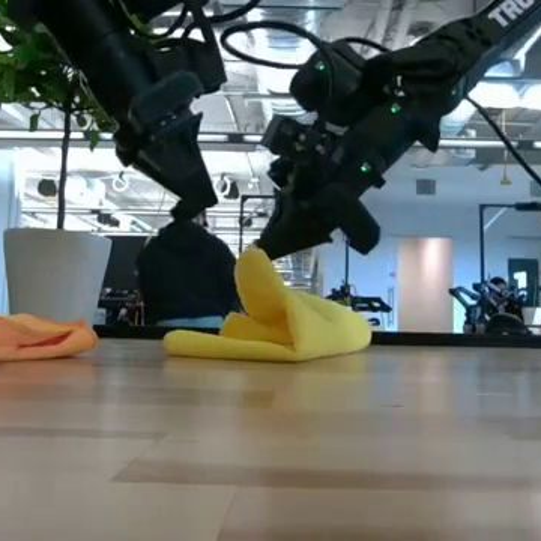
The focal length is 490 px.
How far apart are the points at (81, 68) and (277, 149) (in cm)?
16.7
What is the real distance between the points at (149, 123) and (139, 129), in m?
0.01
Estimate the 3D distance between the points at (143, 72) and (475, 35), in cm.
29.5
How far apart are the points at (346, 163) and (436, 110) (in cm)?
11.5
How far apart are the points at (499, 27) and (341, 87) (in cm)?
15.1
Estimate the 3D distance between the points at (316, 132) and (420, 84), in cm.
11.8
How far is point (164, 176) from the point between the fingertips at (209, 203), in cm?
4.9
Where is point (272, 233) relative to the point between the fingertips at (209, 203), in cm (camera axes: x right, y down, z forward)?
5.7, 2.6, 1.9
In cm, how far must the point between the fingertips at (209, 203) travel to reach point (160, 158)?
6.8
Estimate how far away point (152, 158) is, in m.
0.40
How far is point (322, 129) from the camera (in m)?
0.42
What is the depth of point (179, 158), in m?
0.41
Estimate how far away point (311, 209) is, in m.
0.45
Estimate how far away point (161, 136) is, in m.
0.38
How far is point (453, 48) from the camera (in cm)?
43.6
